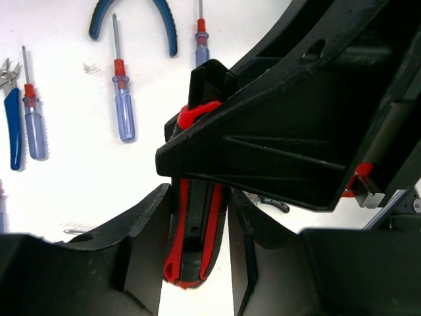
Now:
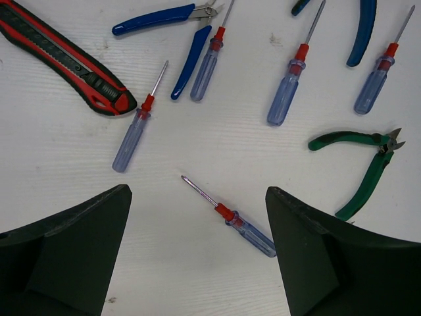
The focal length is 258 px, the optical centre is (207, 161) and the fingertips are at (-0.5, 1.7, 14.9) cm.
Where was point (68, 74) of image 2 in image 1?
out of view
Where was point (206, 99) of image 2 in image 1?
[51, 152]
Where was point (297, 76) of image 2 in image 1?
[125, 89]
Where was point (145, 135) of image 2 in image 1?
[8, 215]
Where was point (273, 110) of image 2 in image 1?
[121, 127]
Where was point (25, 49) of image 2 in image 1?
out of view
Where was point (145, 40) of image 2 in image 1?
out of view
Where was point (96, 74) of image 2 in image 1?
out of view
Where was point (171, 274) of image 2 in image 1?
out of view
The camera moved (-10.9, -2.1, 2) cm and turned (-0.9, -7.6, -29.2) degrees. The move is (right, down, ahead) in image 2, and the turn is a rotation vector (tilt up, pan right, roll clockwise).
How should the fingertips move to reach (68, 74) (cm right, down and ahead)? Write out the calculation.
Match in image 1: out of view, so can't triangulate
Estimated depth ≈ 23.8 cm
Right of the camera ≈ -13.0 cm
Down from the camera ≈ -8.2 cm
Offset = (right, down, depth) − fingertips = (-13.0, -8.2, 23.8) − (-0.5, 1.7, 14.9) = (-12.5, -9.9, 8.9) cm
Between the fingers? no
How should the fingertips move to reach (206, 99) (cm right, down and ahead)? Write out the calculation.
Match in image 1: (51, 152)
Lens distortion: small
Without the rotation = (51, 152) rotated by (0.9, 7.6, 29.2) degrees = (116, 87)
Shift in x = 116 − 206 = -90 px
Pixels from centre = 116 − 207 = -91 px
Depth = (focal length × move right − pixels from centre × move ahead) / shift = (258 × (-10.9) − (-91) × 2) / (-90) = (-2812.2 − (-182)) / (-90) = -2630.2 / (-90) = 29.2 cm
Right of the camera = (x − centre x) × depth / focal length = (206 − 207) × 29.2 / 258 = -0.1 cm
Down from the camera = (y − centre y) × depth / focal length = (99 − 161) × 29.2 / 258 = -7.0 cm
Offset = (right, down, depth) − fingertips = (-0.1, -7.0, 29.2) − (-0.5, 1.7, 14.9) = (0.4, -8.7, 14.3) cm
Between the fingers? no
